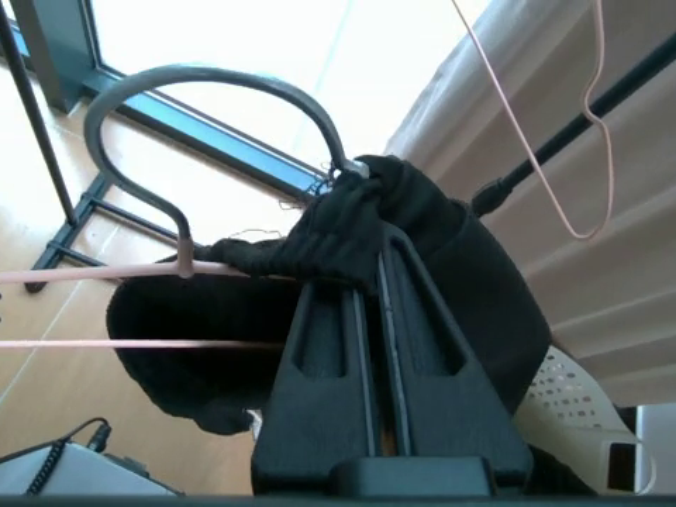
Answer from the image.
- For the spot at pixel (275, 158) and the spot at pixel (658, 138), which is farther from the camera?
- The spot at pixel (275, 158).
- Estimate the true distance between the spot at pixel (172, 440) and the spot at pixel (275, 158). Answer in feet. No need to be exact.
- 3 feet.
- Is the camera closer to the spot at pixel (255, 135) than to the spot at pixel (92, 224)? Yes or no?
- No.
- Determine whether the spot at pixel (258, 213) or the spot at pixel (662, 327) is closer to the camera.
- The spot at pixel (662, 327).
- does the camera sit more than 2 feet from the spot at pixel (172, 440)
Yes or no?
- Yes.
